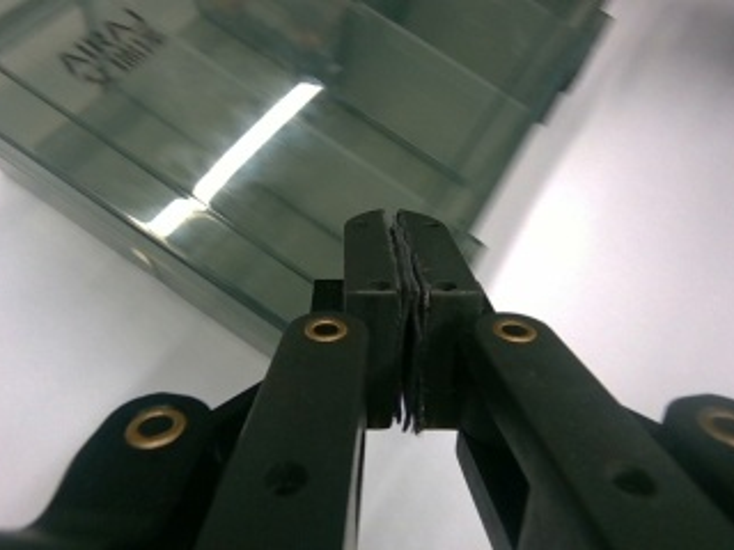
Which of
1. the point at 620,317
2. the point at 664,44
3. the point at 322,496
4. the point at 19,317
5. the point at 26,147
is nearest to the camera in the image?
the point at 322,496

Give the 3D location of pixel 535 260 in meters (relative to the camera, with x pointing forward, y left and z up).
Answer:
(0.190, -0.064, 0.006)

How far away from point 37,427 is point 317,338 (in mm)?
100

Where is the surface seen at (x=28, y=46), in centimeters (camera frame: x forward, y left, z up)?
(13.5, 9.4, 6.3)

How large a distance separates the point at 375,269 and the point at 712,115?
248 mm

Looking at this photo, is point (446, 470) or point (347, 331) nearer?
point (347, 331)

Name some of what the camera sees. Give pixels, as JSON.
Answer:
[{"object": "box", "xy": [214, 127]}]

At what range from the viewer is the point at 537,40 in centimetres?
18.1

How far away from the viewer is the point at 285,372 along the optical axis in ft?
0.23

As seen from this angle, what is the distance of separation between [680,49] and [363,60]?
0.20 meters

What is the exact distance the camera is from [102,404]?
13.5cm

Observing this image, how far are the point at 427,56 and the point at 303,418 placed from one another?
5.14 inches

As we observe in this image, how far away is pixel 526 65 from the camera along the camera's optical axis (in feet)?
0.60

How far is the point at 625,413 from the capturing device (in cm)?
6.1

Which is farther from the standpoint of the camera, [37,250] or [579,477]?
[37,250]

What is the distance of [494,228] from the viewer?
19.1cm

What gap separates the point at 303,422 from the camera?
60 mm

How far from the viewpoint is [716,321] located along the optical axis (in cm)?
20.0
